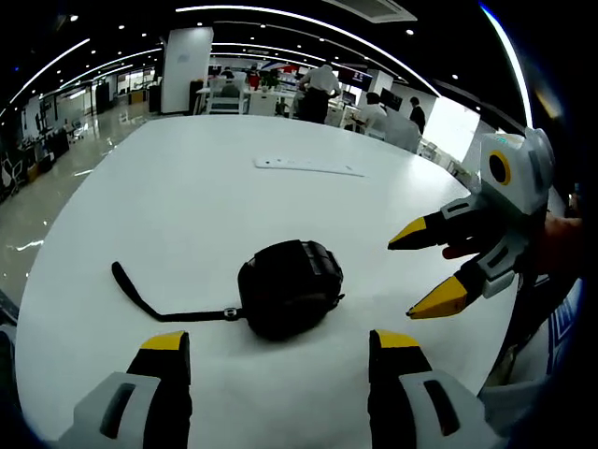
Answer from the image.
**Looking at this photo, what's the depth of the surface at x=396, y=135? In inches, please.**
Approximately 50.8 inches.

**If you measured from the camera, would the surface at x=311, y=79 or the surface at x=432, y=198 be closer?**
The surface at x=432, y=198.

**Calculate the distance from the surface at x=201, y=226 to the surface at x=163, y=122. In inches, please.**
Approximately 26.8 inches.

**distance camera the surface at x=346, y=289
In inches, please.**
Approximately 8.9 inches.

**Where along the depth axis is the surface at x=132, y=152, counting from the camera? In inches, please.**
Approximately 14.7 inches.

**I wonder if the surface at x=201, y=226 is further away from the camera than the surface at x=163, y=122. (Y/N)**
N.

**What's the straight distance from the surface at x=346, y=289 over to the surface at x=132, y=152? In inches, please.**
Approximately 22.9 inches.

